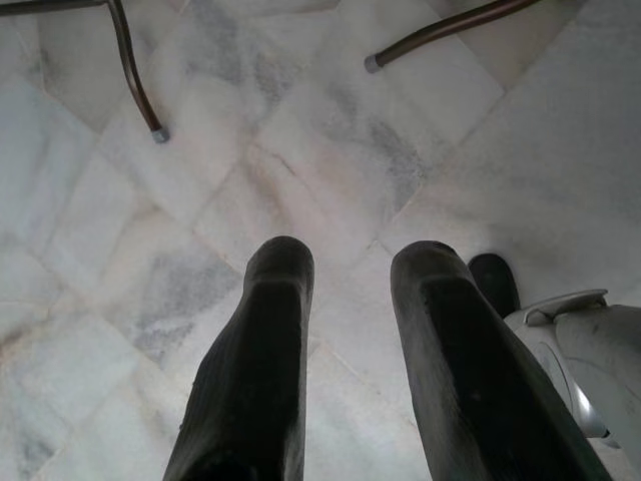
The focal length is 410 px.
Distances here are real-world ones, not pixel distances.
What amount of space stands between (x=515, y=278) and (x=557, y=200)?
12.5 cm

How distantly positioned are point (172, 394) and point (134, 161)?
42.7 cm

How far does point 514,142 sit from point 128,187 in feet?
2.15

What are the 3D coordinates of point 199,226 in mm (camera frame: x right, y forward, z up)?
(-215, 718, 23)

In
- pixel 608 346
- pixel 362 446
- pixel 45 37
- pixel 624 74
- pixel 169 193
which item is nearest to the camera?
pixel 608 346

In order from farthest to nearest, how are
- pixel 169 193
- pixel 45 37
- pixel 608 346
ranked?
pixel 45 37, pixel 169 193, pixel 608 346

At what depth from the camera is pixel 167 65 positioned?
73.6 cm

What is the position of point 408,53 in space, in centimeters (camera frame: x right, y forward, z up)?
(13.0, 63.4, 28.7)

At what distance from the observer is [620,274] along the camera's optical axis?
0.57m

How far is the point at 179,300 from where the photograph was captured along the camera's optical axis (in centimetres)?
73.2

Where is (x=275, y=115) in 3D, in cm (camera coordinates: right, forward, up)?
(-7.9, 68.4, 20.6)

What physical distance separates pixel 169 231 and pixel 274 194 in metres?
0.21

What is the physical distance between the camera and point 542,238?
59.4 centimetres

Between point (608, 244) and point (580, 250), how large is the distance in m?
0.04

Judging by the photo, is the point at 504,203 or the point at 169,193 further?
the point at 169,193

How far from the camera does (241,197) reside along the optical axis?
2.291 feet

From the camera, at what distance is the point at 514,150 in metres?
0.60

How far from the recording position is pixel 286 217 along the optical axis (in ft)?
2.23

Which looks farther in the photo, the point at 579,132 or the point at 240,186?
the point at 240,186

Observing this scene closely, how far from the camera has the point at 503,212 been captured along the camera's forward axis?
605mm

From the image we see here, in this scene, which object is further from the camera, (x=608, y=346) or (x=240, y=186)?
(x=240, y=186)

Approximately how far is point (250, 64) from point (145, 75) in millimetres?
207

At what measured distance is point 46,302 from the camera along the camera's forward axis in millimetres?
812
